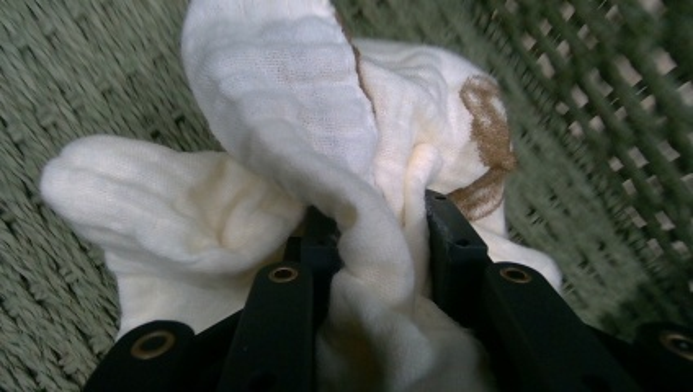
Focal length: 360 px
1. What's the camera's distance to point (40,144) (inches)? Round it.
Point (40,144) sits about 5 inches away.
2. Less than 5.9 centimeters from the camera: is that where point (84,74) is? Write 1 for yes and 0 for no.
0
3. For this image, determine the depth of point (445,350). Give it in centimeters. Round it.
The depth is 6 centimeters.
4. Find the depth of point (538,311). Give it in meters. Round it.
Maybe 0.06 meters.
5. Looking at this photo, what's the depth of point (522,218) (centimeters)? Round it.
I'd estimate 13 centimeters.
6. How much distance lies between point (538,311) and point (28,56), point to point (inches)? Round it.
Best guess: 7 inches.
